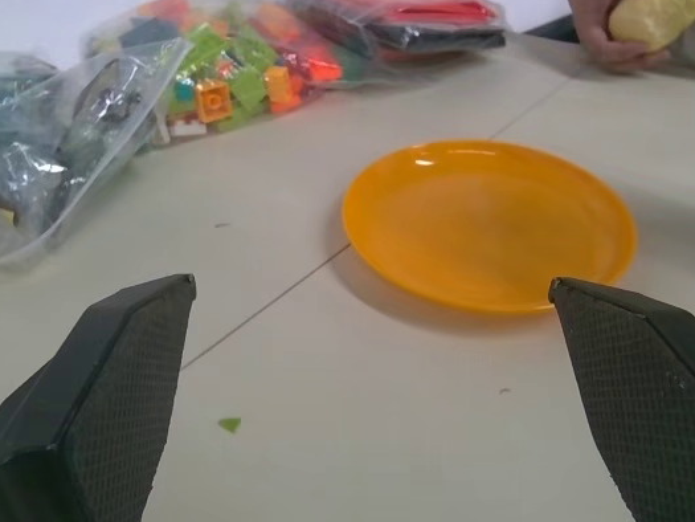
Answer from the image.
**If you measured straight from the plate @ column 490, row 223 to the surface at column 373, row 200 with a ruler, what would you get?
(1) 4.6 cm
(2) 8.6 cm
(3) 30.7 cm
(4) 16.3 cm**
2

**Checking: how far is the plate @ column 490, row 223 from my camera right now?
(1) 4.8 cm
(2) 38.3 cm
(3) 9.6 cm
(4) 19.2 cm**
2

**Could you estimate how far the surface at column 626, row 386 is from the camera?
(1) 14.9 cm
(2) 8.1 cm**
2

